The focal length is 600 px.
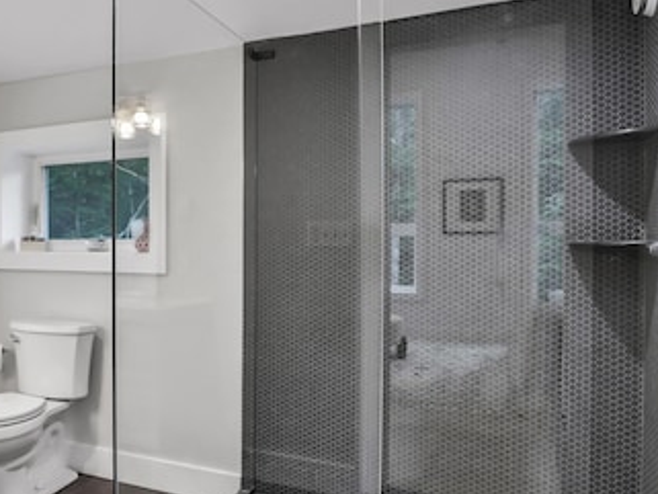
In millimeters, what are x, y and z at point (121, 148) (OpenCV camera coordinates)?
(-763, -364, 2088)

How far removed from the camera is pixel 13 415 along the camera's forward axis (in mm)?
2214

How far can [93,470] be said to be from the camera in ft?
8.84

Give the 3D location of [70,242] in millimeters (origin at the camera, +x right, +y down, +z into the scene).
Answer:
(-1351, -23, 2913)

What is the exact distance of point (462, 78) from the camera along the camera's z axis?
221 cm

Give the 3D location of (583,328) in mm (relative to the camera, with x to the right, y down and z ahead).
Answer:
(790, 268, 2151)

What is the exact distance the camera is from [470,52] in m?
2.19

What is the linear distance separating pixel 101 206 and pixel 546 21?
202 cm

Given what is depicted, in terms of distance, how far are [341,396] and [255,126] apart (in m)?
1.12

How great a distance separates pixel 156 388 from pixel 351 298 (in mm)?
843

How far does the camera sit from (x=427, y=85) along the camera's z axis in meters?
2.22

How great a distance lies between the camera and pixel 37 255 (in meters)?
2.81

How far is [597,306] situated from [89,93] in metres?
2.30

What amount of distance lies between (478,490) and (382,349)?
588 mm

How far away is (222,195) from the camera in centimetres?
245

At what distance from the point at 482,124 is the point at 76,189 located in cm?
197

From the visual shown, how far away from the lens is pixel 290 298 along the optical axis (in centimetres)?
241

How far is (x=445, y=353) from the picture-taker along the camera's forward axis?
2247 mm
